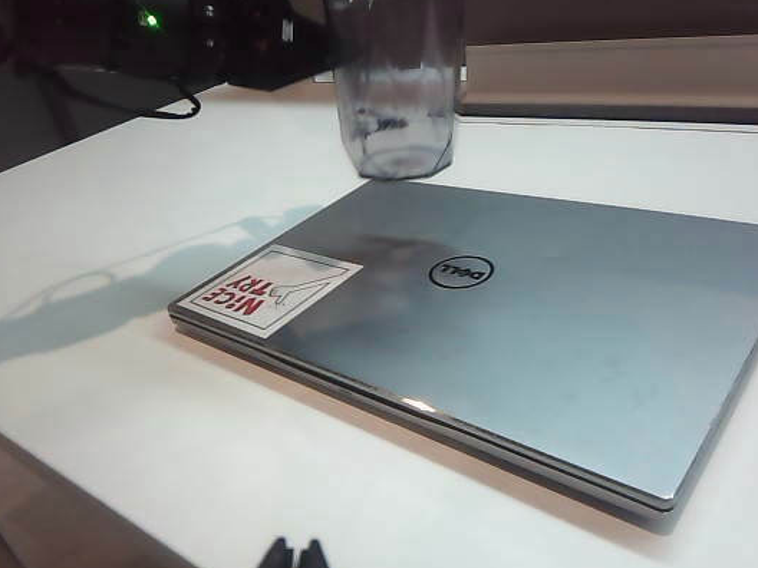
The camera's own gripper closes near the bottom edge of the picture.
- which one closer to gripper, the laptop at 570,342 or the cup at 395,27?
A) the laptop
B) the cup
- A)
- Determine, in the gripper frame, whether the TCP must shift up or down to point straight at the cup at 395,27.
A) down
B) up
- B)
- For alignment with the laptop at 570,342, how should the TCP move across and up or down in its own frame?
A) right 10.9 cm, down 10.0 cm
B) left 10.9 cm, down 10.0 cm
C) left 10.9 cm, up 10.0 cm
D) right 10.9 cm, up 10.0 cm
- A)
